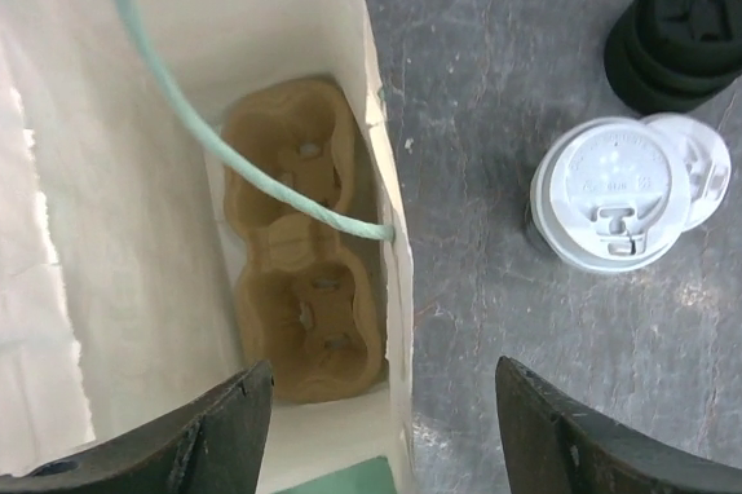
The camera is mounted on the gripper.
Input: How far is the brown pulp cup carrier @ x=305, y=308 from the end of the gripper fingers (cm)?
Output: 23.9
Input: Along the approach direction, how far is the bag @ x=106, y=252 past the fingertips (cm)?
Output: 7.4
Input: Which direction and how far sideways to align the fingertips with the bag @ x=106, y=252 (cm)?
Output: 11.8 to the left
